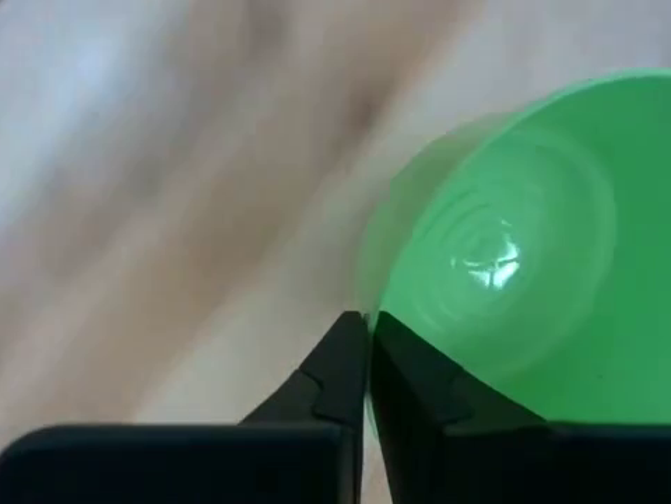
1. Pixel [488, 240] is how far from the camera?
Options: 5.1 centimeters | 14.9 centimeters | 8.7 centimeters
14.9 centimeters
